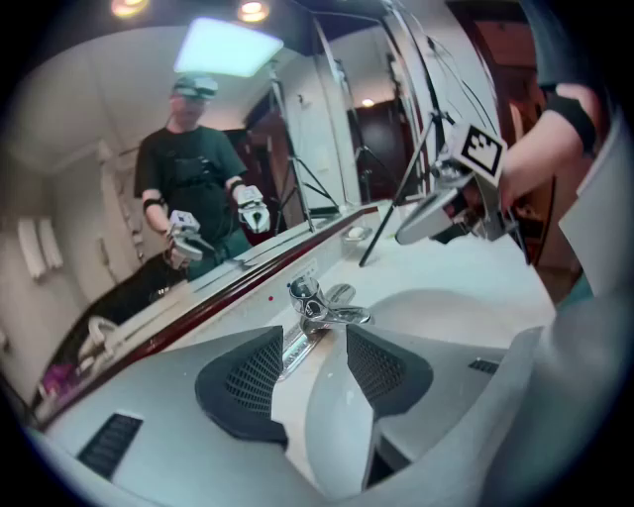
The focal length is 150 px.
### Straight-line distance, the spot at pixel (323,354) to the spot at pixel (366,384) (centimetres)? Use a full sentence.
The distance separating the spot at pixel (323,354) and the spot at pixel (366,384) is roughly 17.1 cm.

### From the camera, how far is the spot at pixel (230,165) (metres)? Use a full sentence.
The distance from the camera to the spot at pixel (230,165) is 0.672 m.

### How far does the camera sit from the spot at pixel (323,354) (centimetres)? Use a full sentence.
Measured from the camera, the spot at pixel (323,354) is 22.7 cm away.

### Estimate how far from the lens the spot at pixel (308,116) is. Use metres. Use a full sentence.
The spot at pixel (308,116) appears at a camera distance of 0.776 m.

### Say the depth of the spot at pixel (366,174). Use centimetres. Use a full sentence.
From where the picture was taken, the spot at pixel (366,174) is about 77.3 cm away.

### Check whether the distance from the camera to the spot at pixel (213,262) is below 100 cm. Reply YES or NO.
YES

